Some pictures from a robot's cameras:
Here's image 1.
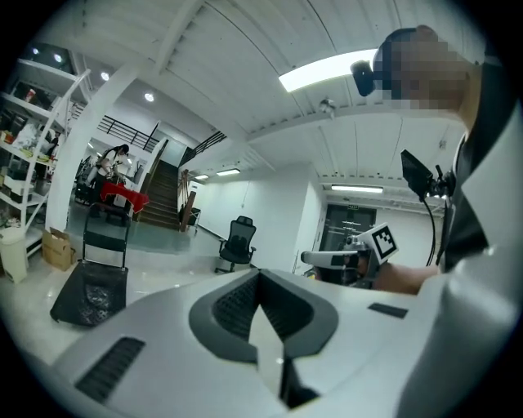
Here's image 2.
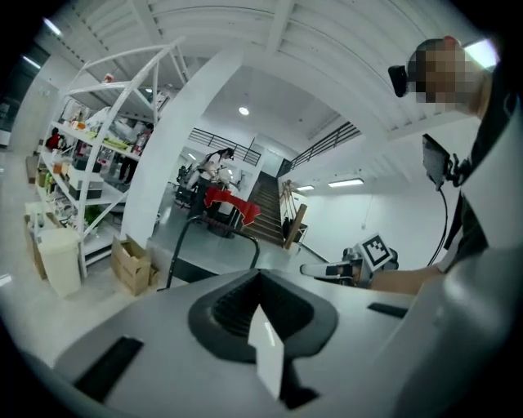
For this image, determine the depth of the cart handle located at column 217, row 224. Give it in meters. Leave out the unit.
0.75

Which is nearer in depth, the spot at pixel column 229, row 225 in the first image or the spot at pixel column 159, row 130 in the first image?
spot at pixel column 229, row 225 in the first image

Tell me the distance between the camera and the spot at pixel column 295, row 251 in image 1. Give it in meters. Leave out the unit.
2.55

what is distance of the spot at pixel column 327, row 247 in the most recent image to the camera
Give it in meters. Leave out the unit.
3.32

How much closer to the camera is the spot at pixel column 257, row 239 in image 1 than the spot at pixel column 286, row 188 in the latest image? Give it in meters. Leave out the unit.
1.92

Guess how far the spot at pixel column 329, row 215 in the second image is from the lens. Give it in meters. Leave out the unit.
3.76

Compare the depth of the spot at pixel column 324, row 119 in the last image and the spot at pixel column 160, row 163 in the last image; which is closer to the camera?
spot at pixel column 160, row 163 in the last image

